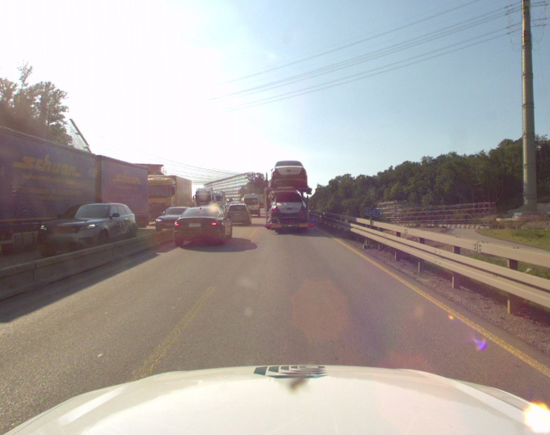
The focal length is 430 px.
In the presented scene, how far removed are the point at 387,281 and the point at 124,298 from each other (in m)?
4.82

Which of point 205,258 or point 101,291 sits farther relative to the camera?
point 205,258

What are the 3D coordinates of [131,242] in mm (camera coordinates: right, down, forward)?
(-4521, 767, 13791)

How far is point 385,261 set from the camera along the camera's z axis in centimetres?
1179

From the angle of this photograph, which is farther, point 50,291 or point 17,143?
point 17,143

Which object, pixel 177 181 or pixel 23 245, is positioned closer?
pixel 23 245

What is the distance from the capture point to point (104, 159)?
21.4 meters

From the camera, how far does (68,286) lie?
27.9 feet

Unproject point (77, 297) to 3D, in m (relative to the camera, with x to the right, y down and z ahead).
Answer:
(-3.36, 1.35, 7.55)

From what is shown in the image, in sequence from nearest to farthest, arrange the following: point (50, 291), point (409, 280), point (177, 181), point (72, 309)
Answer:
1. point (72, 309)
2. point (50, 291)
3. point (409, 280)
4. point (177, 181)

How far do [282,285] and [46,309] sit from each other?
3.87 meters

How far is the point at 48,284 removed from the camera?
8.71 m

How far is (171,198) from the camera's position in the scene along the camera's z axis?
34.8 metres

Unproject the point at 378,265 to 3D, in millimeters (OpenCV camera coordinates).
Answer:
(2506, 1137, 10522)

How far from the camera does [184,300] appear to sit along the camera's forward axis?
7046 millimetres

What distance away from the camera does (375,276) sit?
9039mm

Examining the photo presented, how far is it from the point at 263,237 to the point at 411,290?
1295 centimetres

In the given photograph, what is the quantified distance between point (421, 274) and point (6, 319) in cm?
774

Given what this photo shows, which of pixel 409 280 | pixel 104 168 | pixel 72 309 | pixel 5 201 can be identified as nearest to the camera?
pixel 72 309

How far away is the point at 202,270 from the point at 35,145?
9.26m

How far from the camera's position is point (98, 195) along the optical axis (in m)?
21.2

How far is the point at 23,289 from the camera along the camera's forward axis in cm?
788

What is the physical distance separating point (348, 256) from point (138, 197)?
17.9 metres
